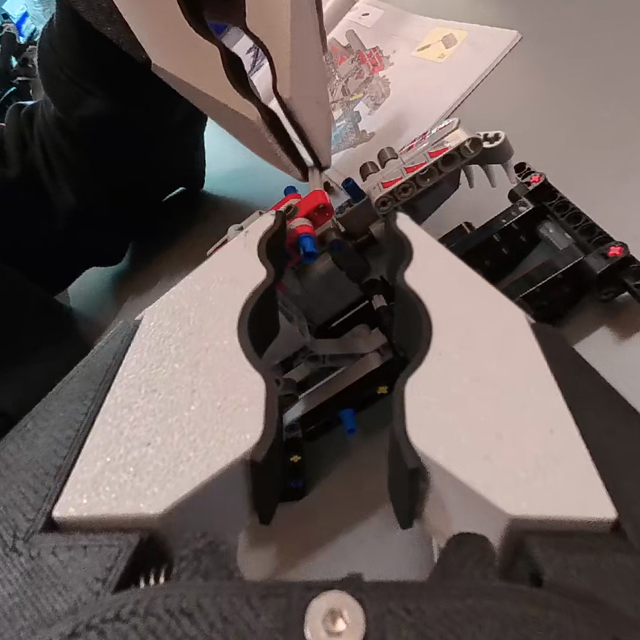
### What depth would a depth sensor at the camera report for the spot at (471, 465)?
0.071m.

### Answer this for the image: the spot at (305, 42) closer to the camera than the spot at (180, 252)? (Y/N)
Y.

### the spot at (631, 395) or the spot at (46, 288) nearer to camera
The spot at (631, 395).

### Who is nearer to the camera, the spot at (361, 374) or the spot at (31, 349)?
The spot at (361, 374).

